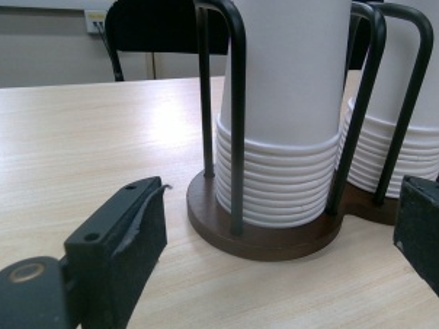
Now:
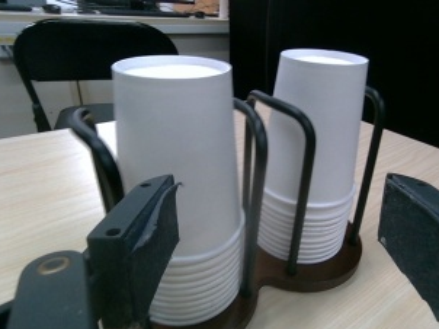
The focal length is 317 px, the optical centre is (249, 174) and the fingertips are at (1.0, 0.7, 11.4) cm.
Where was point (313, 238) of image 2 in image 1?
[408, 167]
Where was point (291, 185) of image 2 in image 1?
[391, 107]
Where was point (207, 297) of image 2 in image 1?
[296, 200]
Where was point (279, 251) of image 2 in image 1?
[367, 181]
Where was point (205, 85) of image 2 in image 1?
out of view
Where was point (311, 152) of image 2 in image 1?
[426, 58]
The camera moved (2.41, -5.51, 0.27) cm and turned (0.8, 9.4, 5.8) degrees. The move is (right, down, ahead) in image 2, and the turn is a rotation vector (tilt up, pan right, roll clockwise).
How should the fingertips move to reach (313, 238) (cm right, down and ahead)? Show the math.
Match in image 1: (408, 167)
Lens distortion: small
Without the rotation = (408, 167) rotated by (-0.8, -9.4, -5.8) degrees = (346, 159)
Shift in y = 159 - 238 = -79 px
Pixels from centre = 159 - 174 = -15 px
Depth = (focal length * move down - pixels from centre * move ahead) / shift = (317 * (-5.51) - (-15) * 0.27) / (-79) = (-1746.67 - (-4.05)) / (-79) = -1742.62 / (-79) = 22.1 cm
Right of the camera = (x - centre x) * depth / focal length = (313 - 249) * 22.1 / 317 = 4.5 cm
Down from the camera = (y - centre y) * depth / focal length = (238 - 174) * 22.1 / 317 = 4.5 cm
From the fingertips = (right, down, depth) - fingertips = (4.5, 4.5, 22.1) - (1.0, 0.7, 11.4) = (3.5, 3.8, 10.7) cm
If I closed now, would that point be between the fingertips? no
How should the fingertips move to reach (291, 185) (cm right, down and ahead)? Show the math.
Match in image 1: (391, 107)
Lens distortion: small
Without the rotation = (391, 107) rotated by (-0.8, -9.4, -5.8) degrees = (325, 104)
Shift in y = 104 - 185 = -81 px
Pixels from centre = 104 - 174 = -70 px
Depth = (focal length * move down - pixels from centre * move ahead) / shift = (317 * (-5.51) - (-70) * 0.27) / (-81) = (-1746.67 - (-18.9)) / (-81) = -1727.77 / (-81) = 21.3 cm
Right of the camera = (x - centre x) * depth / focal length = (291 - 249) * 21.3 / 317 = 2.8 cm
Down from the camera = (y - centre y) * depth / focal length = (185 - 174) * 21.3 / 317 = 0.7 cm
From the fingertips = (right, down, depth) - fingertips = (2.8, 0.7, 21.3) - (1.0, 0.7, 11.4) = (1.8, 0.0, 9.9) cm
If I closed now, would that point be between the fingertips? no
